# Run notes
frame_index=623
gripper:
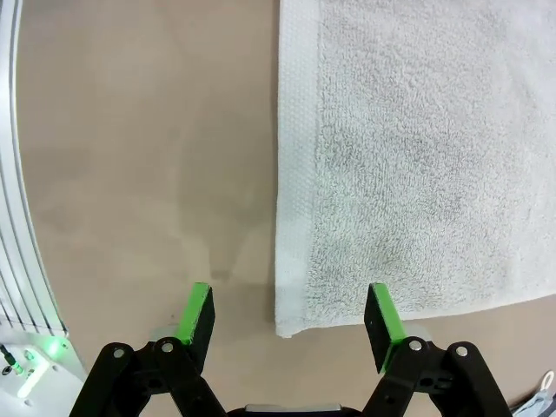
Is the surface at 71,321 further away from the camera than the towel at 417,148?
Yes.
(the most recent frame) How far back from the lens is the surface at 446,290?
0.177 meters.
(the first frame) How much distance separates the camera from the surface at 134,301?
0.163 meters.
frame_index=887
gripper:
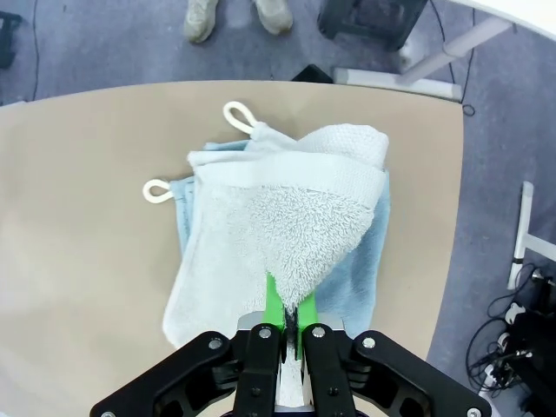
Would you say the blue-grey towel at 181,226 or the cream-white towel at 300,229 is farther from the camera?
The blue-grey towel.
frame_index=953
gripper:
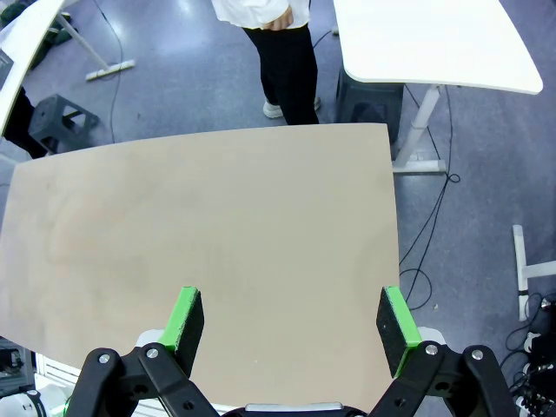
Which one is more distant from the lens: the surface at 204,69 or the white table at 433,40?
The surface at 204,69.
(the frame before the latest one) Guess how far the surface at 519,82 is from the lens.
1.022 meters.
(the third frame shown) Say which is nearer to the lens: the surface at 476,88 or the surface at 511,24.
The surface at 511,24.
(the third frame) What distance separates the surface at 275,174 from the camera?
0.655 meters.
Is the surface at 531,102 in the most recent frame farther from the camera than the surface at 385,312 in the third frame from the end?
Yes.
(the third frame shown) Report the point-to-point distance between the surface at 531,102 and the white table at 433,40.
1.478 meters.
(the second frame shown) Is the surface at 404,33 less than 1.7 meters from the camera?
Yes.
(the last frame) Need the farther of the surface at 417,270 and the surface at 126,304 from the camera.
The surface at 417,270.
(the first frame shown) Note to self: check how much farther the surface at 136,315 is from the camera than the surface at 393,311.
0.053 meters.
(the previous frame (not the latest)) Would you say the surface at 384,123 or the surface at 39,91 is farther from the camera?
The surface at 39,91.
